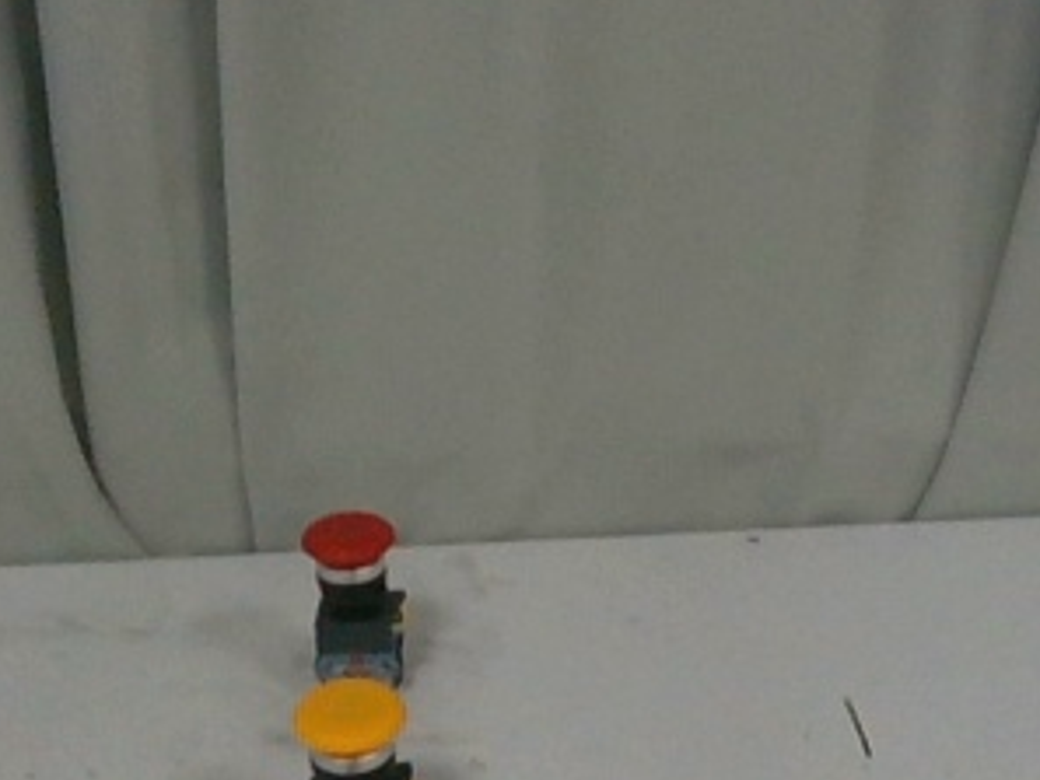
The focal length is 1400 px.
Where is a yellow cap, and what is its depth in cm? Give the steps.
Position in the image: (355, 715)
Edge pixels: (295, 718), (404, 718)
Apparent size = 404 − 295 = 109 px
Physical size ≈ 3.6 cm
Depth = focal length × physical size ÷ apparent size = 1400 × 3.6 ÷ 109 = 46.2 cm
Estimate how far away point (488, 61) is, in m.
0.547
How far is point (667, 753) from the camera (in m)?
0.559
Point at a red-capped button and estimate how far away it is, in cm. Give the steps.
Position in the image: (348, 540)
Edge pixels: (302, 542), (393, 542)
Apparent size = 393 − 302 = 91 px
Physical size ≈ 3.6 cm
Depth = focal length × physical size ÷ apparent size = 1400 × 3.6 ÷ 91 = 55.4 cm
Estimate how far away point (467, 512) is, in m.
0.681
